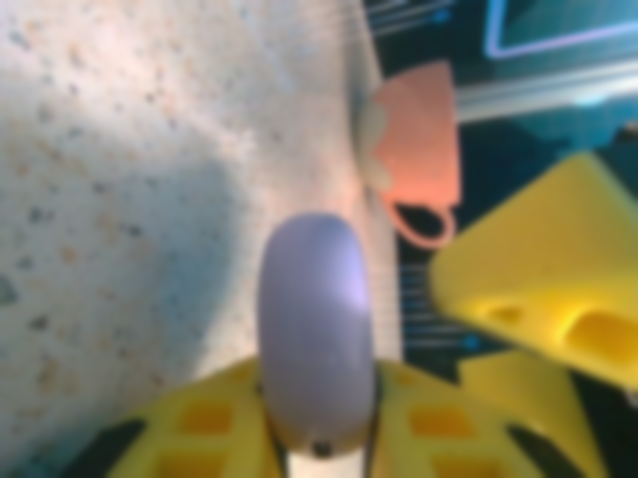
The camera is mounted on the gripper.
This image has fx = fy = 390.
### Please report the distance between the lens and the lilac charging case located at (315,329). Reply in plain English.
About 6.2 cm.

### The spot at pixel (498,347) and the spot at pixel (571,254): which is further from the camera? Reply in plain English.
The spot at pixel (498,347), I'd say.

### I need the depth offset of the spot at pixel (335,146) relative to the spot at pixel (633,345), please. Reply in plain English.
by 19.5 cm

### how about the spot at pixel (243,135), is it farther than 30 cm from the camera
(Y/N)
N

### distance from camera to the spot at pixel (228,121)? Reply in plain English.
That's 12.5 cm.

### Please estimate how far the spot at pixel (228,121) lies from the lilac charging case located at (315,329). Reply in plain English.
About 8.6 cm, straight-line.

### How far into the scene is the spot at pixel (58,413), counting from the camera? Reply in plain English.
Depth: 6.3 cm.

